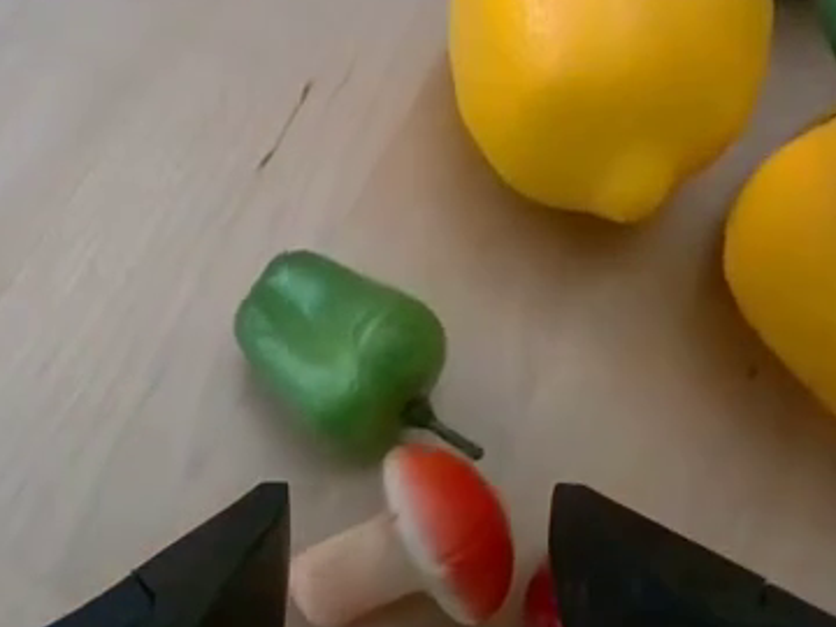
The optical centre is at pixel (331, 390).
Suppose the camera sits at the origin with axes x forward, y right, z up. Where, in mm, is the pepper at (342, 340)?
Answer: [121, 2, 8]
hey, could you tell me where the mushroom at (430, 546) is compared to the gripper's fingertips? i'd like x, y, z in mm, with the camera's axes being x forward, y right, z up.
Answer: [0, 4, -3]
